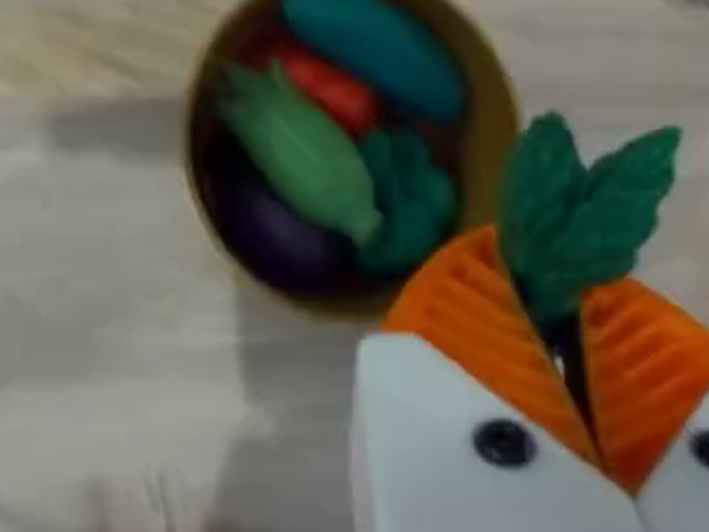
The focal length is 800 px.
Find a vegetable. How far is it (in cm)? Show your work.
Position in the image: (351, 27)
Edge pixels: (359, 77), (403, 9)
Span in the image = √((403 − 359)² + (77 − 9)²) = 81 px
Real span ≈ 3.4 cm
Distance = focal length × real span ÷ span in the image = 800 × 3.4 ÷ 81 = 33.6 cm
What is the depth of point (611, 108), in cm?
45.2
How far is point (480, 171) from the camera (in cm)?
35.5
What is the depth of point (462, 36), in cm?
34.2
